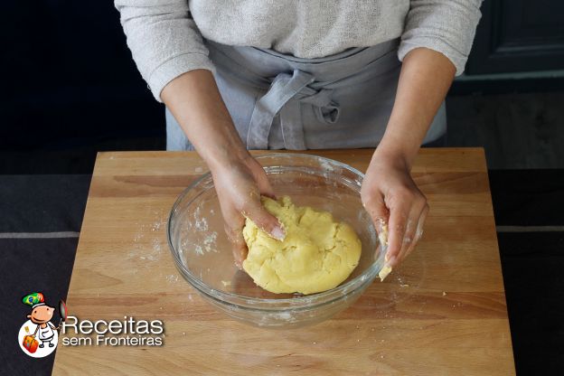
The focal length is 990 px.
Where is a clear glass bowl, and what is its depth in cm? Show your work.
Position in the image: (234, 283)
Edges: (176, 265), (370, 220)
Size in pixels = sqrt((370 - 176)^2 + (265 - 220)^2) = 199 px
Physical size ≈ 26.5 cm
Distance = focal length * physical size / size in pixels = 990 * 26.5 / 199 = 131.8 cm
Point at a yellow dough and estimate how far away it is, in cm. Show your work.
Position in the image: (301, 250)
Edges: (249, 249), (360, 252)
Size in pixels = sqrt((360 - 249)^2 + (252 - 249)^2) = 111 px
Physical size ≈ 14.3 cm
Distance = focal length * physical size / size in pixels = 990 * 14.3 / 111 = 127.5 cm
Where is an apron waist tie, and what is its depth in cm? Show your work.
Position in the image: (289, 109)
Edges: (247, 138), (328, 89)
Size in pixels = sqrt((328 - 247)^2 + (138 - 89)^2) = 95 px
Physical size ≈ 13.8 cm
Distance = focal length * physical size / size in pixels = 990 * 13.8 / 95 = 143.8 cm
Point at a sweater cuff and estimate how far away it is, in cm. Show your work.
Position in the image: (435, 47)
Edges: (401, 42), (467, 59)
Size in pixels = sqrt((467 - 401)^2 + (59 - 42)^2) = 68 px
Physical size ≈ 9.2 cm
Distance = focal length * physical size / size in pixels = 990 * 9.2 / 68 = 133.9 cm
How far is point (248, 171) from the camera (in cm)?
129.2
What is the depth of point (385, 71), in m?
1.446
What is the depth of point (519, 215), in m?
1.668
